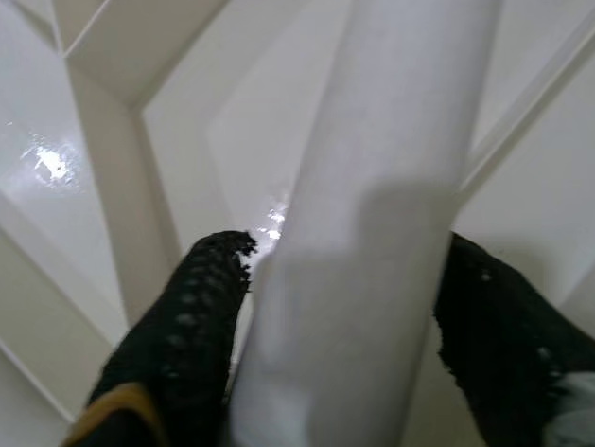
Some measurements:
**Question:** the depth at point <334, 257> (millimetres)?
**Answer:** around 67 mm

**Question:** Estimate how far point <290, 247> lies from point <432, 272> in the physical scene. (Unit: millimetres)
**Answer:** around 28 mm

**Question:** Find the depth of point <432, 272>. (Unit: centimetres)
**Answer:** around 7.2 cm

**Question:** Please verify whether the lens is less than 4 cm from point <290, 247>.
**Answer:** no

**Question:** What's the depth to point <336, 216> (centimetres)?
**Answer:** around 7.0 cm

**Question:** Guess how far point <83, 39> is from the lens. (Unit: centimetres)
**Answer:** around 14.7 cm

